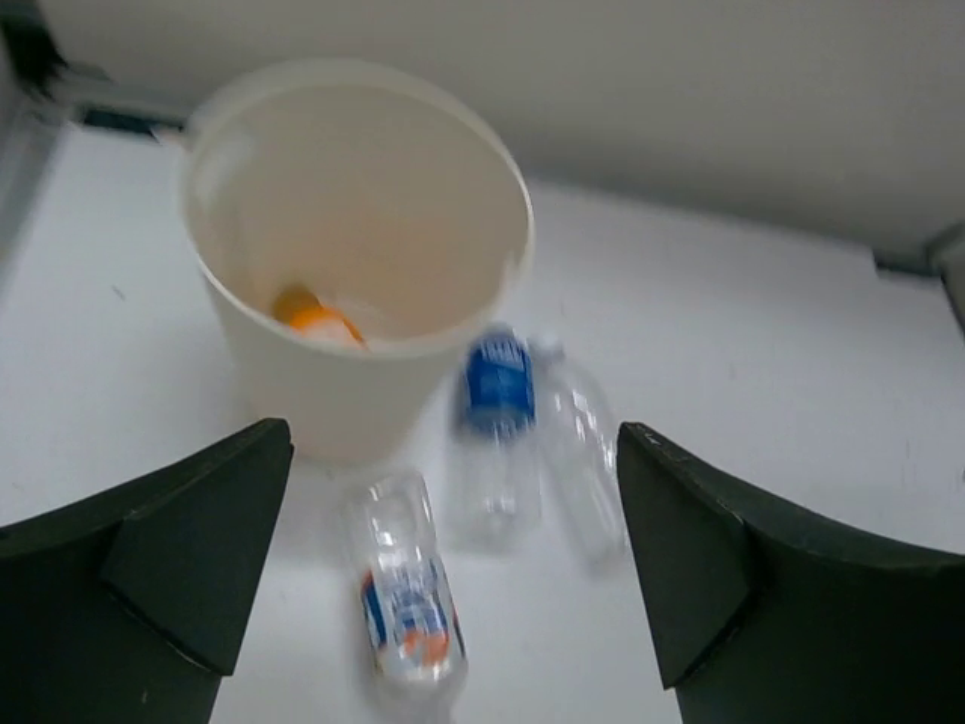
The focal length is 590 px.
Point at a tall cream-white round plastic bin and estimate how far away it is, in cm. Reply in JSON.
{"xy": [343, 180], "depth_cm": 41.4}
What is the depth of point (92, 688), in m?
0.08
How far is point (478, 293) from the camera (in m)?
0.38
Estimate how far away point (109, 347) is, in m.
0.47
